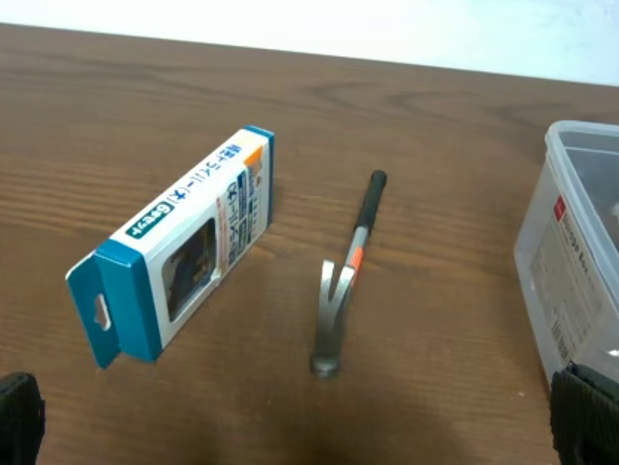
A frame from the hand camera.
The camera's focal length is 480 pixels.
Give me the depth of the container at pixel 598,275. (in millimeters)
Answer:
207 millimeters, roughly.
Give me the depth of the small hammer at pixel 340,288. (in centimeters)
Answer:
23.7 centimeters.
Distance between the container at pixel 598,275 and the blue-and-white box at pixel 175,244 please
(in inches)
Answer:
Roughly 7.6 inches.
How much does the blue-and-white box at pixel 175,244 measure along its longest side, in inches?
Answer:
around 5.6 inches
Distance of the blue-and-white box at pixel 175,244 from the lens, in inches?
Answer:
Depth: 9.4 inches.
